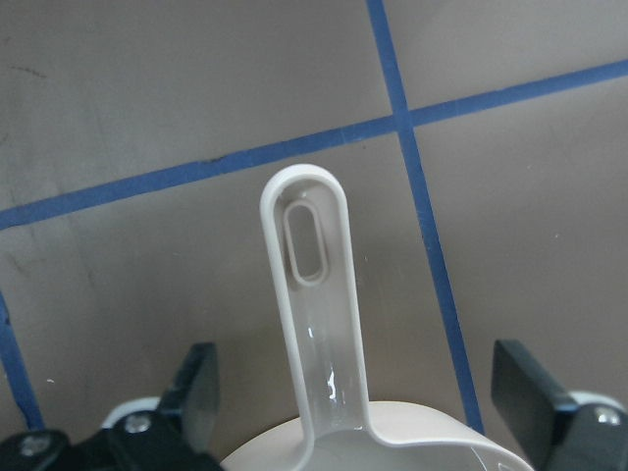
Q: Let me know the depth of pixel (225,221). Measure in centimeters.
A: 25.2
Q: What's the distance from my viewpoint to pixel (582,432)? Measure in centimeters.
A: 9.0
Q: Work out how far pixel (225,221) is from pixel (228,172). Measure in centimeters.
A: 2.7
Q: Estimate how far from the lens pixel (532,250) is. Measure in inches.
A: 11.2
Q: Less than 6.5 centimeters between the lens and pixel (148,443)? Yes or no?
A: No.
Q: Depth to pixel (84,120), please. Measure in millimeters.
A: 237
